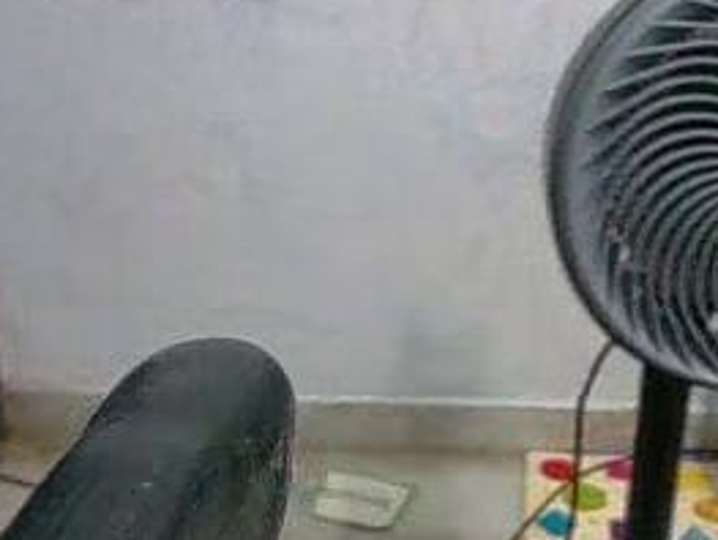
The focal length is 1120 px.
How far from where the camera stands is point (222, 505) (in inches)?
3.06

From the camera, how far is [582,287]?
2.050 ft

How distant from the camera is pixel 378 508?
136.5 cm

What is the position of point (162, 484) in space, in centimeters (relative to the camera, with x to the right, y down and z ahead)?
(-1.3, 1.4, 7.3)

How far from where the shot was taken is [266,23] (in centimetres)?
130.5

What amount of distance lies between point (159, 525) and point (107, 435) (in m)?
0.01

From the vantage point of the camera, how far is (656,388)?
77.1cm

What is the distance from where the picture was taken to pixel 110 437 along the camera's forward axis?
8.0cm

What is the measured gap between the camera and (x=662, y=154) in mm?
599

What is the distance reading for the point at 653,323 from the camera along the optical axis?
0.63 m

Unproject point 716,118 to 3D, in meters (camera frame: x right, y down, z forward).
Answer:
(0.194, -0.083, 0.592)

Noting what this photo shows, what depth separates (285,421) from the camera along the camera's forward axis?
9.8 cm

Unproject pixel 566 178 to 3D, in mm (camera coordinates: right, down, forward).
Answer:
(114, -50, 606)
